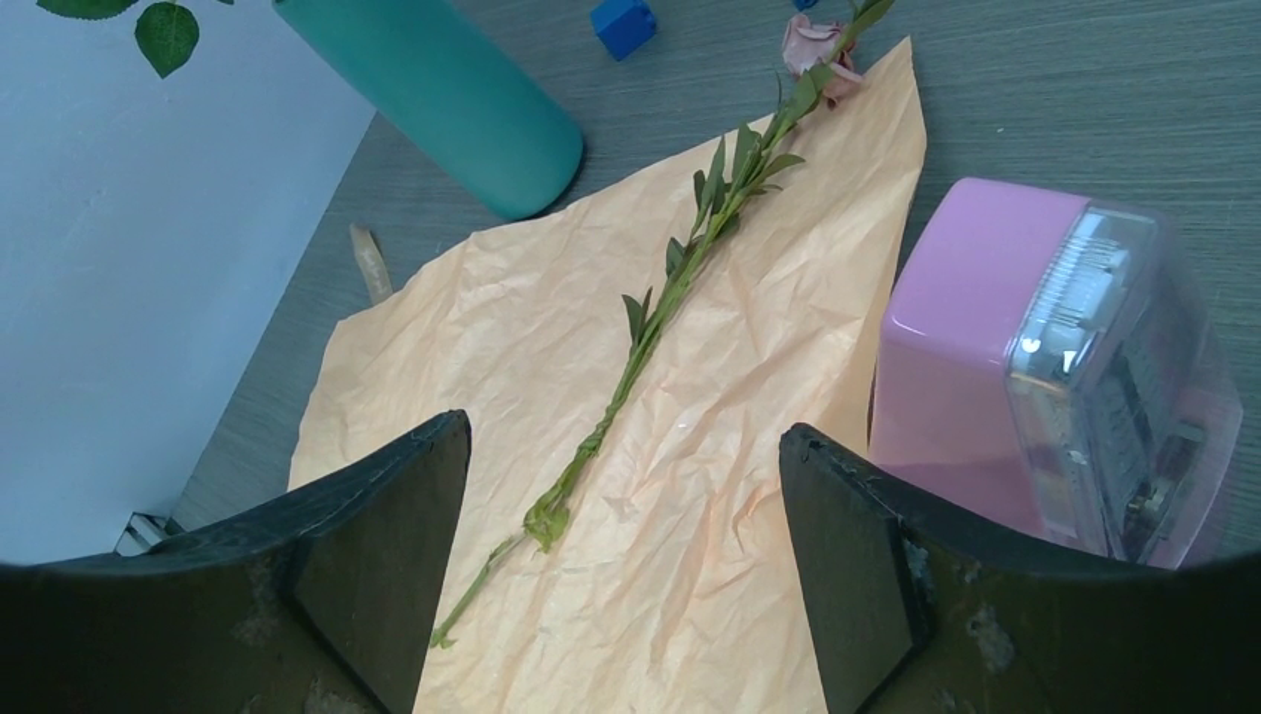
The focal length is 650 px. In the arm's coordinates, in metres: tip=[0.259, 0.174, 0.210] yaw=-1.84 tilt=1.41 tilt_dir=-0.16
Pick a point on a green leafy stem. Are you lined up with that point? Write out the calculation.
Green leafy stem: pixel (724, 194)
Spot straight below the gripper: (855, 566)
Error right in the picture: about -0.038 m
Error up in the picture: about 0.220 m
Picture right, in the arm's axes = (cos(yaw), sin(yaw)) = (cos(-1.84), sin(-1.84)) = (-0.266, -0.964)
Picture up, in the arm's axes = (-sin(yaw), cos(yaw)) = (0.964, -0.266)
Move = error right * picture right + error up * picture up = -0.038 * (-0.266, -0.964) + 0.220 * (0.964, -0.266) = (0.222, -0.022) m
Target = tip + move = (0.259, 0.174) + (0.222, -0.022) = (0.481, 0.152) m
Length of the move = sqrt(0.222^2 + (-0.022)^2) = 0.223 m
Lined up (within 0.02 m)? 0.223 >= 0.02, so no
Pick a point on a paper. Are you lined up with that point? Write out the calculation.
Paper: pixel (646, 621)
Spot straight below the gripper: (855, 566)
Error right in the picture: about -0.111 m
Error up in the picture: about -0.017 m
Picture right, in the arm's axes = (cos(yaw), sin(yaw)) = (cos(-1.84), sin(-1.84)) = (-0.266, -0.964)
Picture up, in the arm's axes = (-sin(yaw), cos(yaw)) = (0.964, -0.266)
Move = error right * picture right + error up * picture up = -0.111 * (-0.266, -0.964) + (-0.017) * (0.964, -0.266) = (0.013, 0.112) m
Target = tip + move = (0.259, 0.174) + (0.013, 0.112) = (0.272, 0.286) m
Length of the move = sqrt(0.013^2 + 0.112^2) = 0.113 m
Lined up (within 0.02 m)? 0.113 >= 0.02, so no
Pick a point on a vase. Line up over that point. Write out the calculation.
Vase: pixel (418, 60)
Spot straight below the gripper: (855, 566)
Error right in the picture: about -0.180 m
Error up in the picture: about 0.298 m
Picture right, in the arm's axes = (cos(yaw), sin(yaw)) = (cos(-1.84), sin(-1.84)) = (-0.266, -0.964)
Picture up, in the arm's axes = (-sin(yaw), cos(yaw)) = (0.964, -0.266)
Move = error right * picture right + error up * picture up = -0.180 * (-0.266, -0.964) + 0.298 * (0.964, -0.266) = (0.335, 0.094) m
Target = tip + move = (0.259, 0.174) + (0.335, 0.094) = (0.594, 0.268) m
Length of the move = sqrt(0.335^2 + 0.094^2) = 0.348 m
Lined up already (within 0.02 m)? 0.348 >= 0.02, so no
